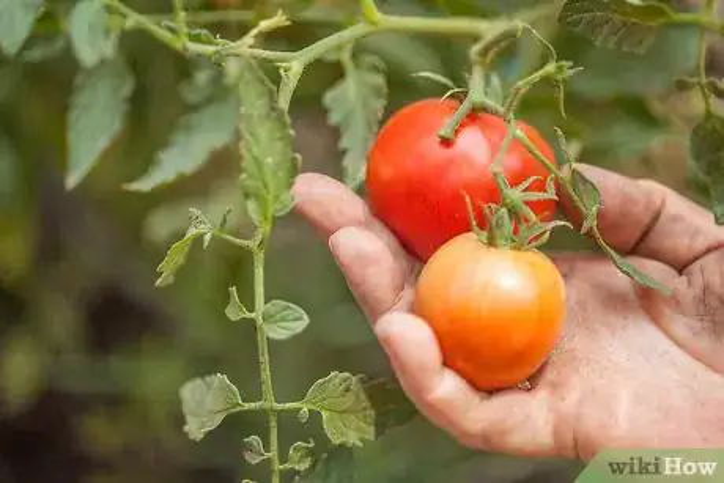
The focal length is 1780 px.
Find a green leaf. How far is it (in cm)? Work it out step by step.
Position in the image: (263, 143)
Edges: (251, 58), (268, 225)
Apparent size = sqrt((268 - 251)**2 + (225 - 58)**2) = 168 px
Real size ~ 5.0 cm
Distance from the camera = focal length * real size / apparent size = 1780 * 5.0 / 168 = 53.0 cm
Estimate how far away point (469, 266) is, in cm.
56.6
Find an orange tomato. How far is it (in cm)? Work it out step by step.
Position in the image: (491, 310)
Edges: (439, 249), (540, 365)
Apparent size = sqrt((540 - 439)**2 + (365 - 249)**2) = 154 px
Real size ~ 4.9 cm
Distance from the camera = focal length * real size / apparent size = 1780 * 4.9 / 154 = 56.6 cm
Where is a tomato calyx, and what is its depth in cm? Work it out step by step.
Position in the image: (515, 216)
Edges: (471, 227), (556, 199)
Apparent size = sqrt((556 - 471)**2 + (227 - 199)**2) = 89 px
Real size ~ 2.9 cm
Distance from the camera = focal length * real size / apparent size = 1780 * 2.9 / 89 = 58.0 cm
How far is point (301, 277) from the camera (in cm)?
85.9
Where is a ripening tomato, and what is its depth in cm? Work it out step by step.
Position in the image: (444, 173)
Edges: (367, 189), (551, 150)
Apparent size = sqrt((551 - 367)**2 + (189 - 150)**2) = 188 px
Real size ~ 6.4 cm
Distance from the camera = focal length * real size / apparent size = 1780 * 6.4 / 188 = 60.6 cm
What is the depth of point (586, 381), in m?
0.62
